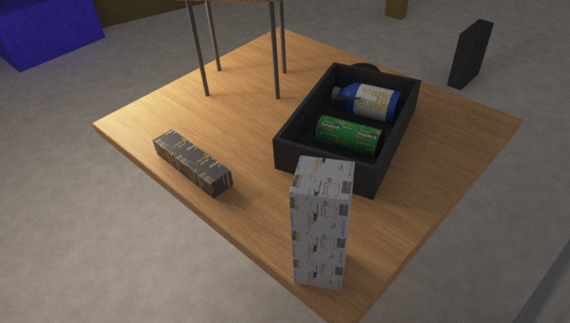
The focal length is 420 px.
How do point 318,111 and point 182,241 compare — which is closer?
point 318,111

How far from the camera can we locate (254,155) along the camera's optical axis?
85.3 centimetres

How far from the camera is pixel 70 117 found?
214.7 centimetres

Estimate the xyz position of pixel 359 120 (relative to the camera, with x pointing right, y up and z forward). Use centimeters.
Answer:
(16.4, 9.0, 91.8)

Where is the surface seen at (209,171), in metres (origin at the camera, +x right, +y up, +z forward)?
(-0.138, -0.019, 0.767)

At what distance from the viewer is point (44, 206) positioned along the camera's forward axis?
1.700 m

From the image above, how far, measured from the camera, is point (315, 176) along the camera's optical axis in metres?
0.518

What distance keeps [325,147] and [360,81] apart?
0.656 ft

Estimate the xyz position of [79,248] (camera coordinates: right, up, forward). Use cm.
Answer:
(-75.4, -31.9, 154.0)

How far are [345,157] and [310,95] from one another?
0.198 m

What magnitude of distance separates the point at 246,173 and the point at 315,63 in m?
0.435

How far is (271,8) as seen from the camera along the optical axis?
0.845 m

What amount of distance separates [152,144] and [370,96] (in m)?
0.471

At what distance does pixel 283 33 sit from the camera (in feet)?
3.292

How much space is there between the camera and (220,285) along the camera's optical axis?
1402 mm

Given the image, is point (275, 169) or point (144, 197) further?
point (144, 197)

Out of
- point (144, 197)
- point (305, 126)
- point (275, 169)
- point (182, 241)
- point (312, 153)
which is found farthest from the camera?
point (144, 197)

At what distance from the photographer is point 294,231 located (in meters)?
0.551

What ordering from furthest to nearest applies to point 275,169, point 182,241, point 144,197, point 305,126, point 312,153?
point 144,197
point 182,241
point 305,126
point 275,169
point 312,153

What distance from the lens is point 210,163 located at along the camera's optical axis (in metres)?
0.783

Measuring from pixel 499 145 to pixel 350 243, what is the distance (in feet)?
1.299

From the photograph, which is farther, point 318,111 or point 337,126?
point 318,111

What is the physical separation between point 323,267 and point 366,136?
0.304 m
